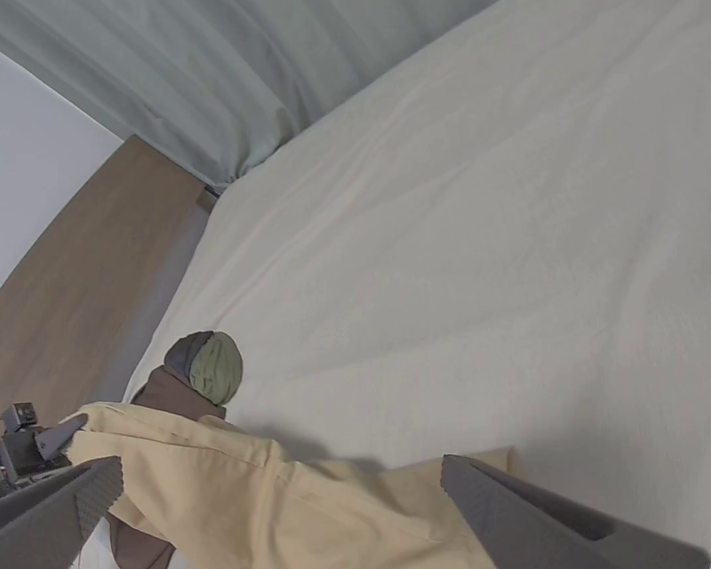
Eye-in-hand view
Query: The spot at (147, 390) or the spot at (60, 238), which one's closer? Use a full sentence.
Result: Between the spot at (60, 238) and the spot at (147, 390), the one more in the foreground is the spot at (147, 390).
Query: What's the depth of the spot at (417, 78) in this frame? Tell me briefly.
Result: The spot at (417, 78) sits 80.6 cm from the camera.
Query: Would you say the spot at (124, 8) lies more than 200 cm from where the camera is? (yes/no)
Result: No.
Query: Give the depth of the spot at (147, 515) relative to the camera. Use a full sentence.
Result: The distance from the camera to the spot at (147, 515) is 22.7 cm.
Query: Of the spot at (40, 177) and the spot at (149, 119), which lies nearer to the camera? Use a full sentence.
Result: The nearer to the camera, of the spot at (40, 177) and the spot at (149, 119), is the spot at (40, 177).
